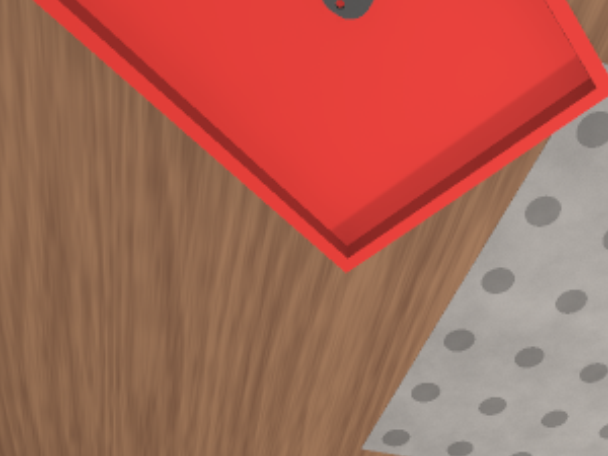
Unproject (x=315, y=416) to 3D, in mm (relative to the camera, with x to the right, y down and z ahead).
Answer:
(9, 136, 494)

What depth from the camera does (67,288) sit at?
0.426 m

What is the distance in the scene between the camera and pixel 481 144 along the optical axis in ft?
1.173

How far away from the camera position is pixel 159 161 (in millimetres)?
375

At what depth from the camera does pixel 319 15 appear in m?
0.324

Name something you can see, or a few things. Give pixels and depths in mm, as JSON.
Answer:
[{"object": "tray", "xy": [254, 29], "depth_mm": 330}]

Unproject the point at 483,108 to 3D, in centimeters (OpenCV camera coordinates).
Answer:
(9.1, -6.0, 34.6)

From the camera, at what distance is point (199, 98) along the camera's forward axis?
35.0 centimetres

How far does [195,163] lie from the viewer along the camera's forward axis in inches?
14.75

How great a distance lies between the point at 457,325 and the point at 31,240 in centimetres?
25.0

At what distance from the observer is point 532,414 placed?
49.2 centimetres

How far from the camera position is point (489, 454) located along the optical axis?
522 mm
